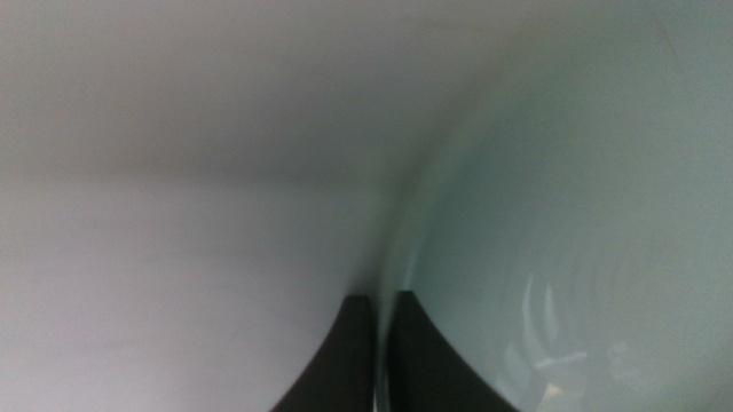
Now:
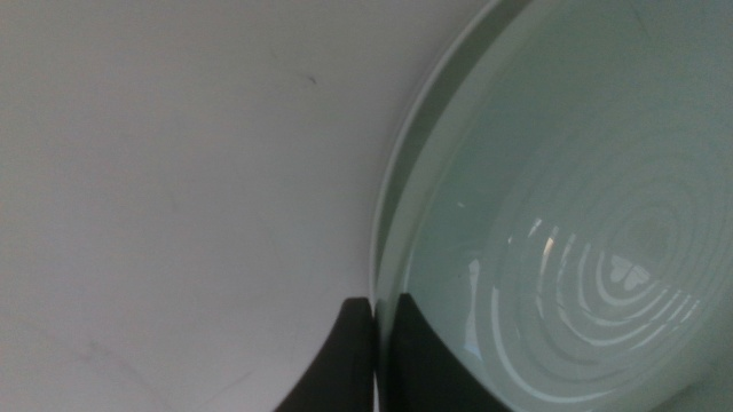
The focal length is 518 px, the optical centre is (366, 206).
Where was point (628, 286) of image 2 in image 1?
out of view
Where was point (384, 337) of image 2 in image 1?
on the gripper
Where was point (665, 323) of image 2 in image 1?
out of view
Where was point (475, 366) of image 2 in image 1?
on the gripper
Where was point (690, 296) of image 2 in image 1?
out of view
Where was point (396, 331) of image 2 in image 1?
on the gripper
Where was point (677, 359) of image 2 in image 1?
out of view
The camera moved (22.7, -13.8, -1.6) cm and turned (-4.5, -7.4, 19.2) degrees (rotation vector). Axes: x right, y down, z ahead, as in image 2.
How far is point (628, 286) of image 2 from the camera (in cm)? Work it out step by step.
Same point in image 1: out of view, so can't triangulate
Depth ≈ 16.9 cm
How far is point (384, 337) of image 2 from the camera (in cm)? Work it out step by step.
Same point in image 1: it moves with the camera, so can't triangulate
Depth ≈ 11.2 cm
